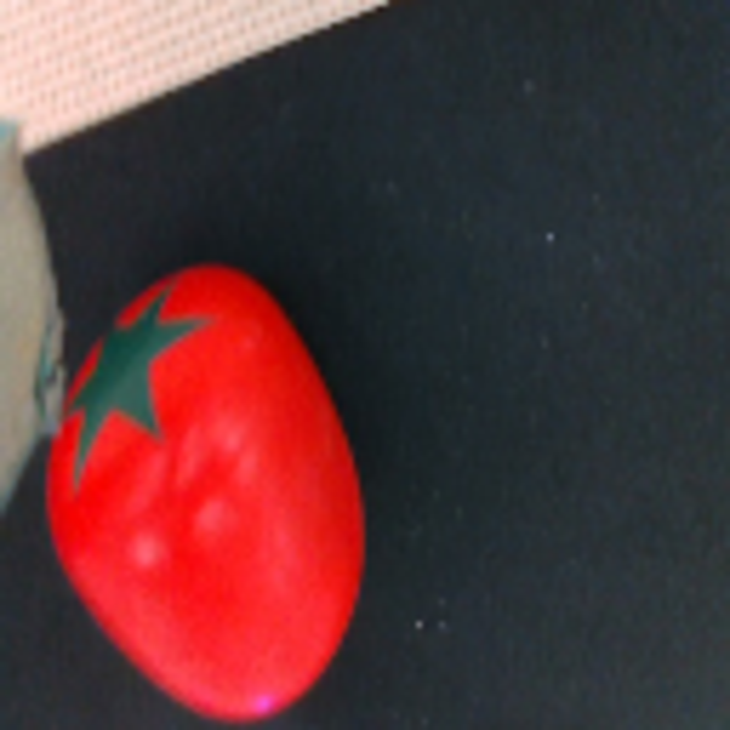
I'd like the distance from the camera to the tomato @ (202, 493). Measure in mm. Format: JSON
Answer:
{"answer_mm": 113}
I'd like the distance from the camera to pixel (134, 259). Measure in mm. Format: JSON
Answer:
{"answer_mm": 129}
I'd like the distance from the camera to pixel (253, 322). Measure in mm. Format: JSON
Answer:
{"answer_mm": 117}
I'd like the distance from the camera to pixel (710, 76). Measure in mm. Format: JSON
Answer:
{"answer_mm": 115}
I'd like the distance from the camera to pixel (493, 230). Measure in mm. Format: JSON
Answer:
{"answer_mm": 126}
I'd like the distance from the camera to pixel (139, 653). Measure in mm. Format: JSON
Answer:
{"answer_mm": 123}
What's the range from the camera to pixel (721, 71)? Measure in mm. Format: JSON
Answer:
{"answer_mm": 115}
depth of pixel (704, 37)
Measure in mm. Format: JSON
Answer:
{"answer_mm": 113}
